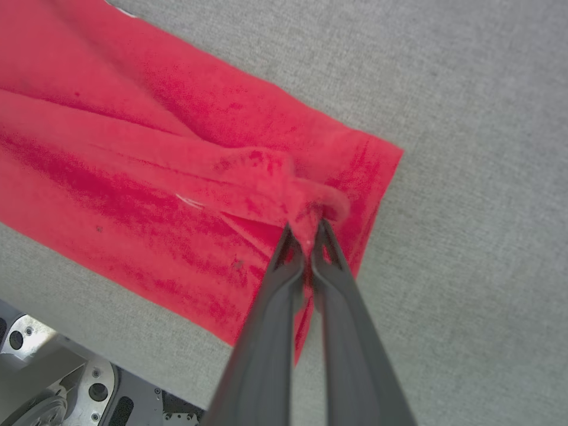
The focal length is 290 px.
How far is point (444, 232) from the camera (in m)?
0.146
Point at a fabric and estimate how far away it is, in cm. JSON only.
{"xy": [142, 155], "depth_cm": 14.2}
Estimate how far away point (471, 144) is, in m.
0.143
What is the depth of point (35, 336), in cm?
38.1
